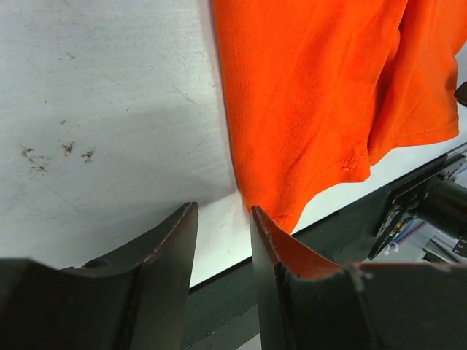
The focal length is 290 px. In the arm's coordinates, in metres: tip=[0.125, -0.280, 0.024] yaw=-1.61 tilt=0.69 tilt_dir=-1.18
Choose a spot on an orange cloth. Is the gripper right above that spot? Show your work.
Orange cloth: pixel (313, 95)
Where the gripper would land: (211, 200)
Gap right in the picture ≈ 0.059 m
Gap up in the picture ≈ 0.049 m
Picture right, in the arm's axes = (cos(yaw), sin(yaw)) = (cos(-1.61), sin(-1.61)) = (-0.039, -0.999)
Picture up, in the arm's axes = (-sin(yaw), cos(yaw)) = (0.999, -0.039)
Move = gap right · picture right + gap up · picture up = 0.059 · (-0.039, -0.999) + 0.049 · (0.999, -0.039) = (0.047, -0.061) m
New position = tip + move = (0.125, -0.280) + (0.047, -0.061) = (0.172, -0.341) m
Length of the move = √(0.047² + (-0.061)²) = 0.077 m
Lined up (within 0.02 m)? 0.077 ≥ 0.02, so no
